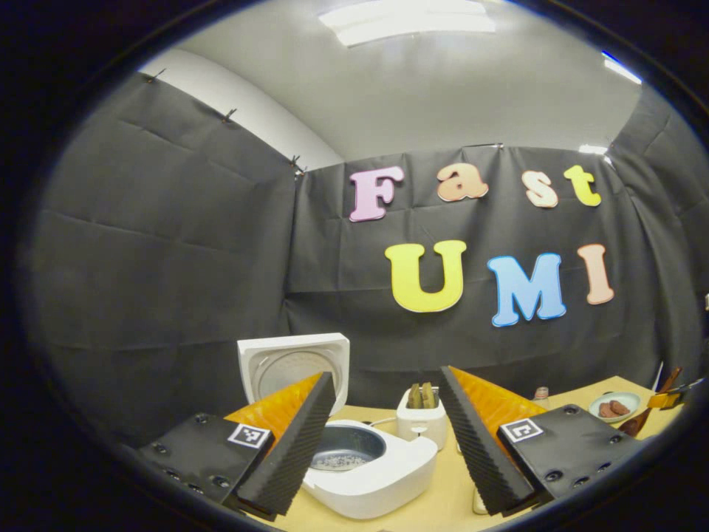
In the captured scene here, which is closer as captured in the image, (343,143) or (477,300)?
(477,300)

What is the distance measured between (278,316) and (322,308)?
250mm

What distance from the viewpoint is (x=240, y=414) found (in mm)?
83

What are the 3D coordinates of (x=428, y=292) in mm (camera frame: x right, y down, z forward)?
(311, 126, 950)

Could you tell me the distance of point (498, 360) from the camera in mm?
757

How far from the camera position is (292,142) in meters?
2.29

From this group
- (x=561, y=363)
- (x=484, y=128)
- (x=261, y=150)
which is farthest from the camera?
(x=484, y=128)

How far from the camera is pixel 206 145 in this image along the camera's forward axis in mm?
799

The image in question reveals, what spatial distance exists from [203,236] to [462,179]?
123.1cm

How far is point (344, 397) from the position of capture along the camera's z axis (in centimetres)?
54.0

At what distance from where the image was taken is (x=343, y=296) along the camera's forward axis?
43.40 inches

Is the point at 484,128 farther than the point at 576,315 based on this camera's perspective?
Yes

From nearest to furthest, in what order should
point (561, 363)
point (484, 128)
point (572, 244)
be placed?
point (561, 363), point (572, 244), point (484, 128)

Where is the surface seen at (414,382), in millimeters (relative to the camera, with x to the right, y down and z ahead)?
(243, 565, 870)

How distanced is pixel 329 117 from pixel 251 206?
217.2 cm

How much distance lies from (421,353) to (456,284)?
0.36 metres

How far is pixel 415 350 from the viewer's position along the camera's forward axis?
90.5 cm

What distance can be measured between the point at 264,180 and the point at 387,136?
7.166 feet

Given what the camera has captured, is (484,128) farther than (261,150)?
Yes

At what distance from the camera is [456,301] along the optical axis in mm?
888

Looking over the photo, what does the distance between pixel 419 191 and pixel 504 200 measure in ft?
1.41

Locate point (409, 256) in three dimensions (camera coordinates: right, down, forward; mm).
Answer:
(245, -47, 1032)

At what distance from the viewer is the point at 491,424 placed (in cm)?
6.6
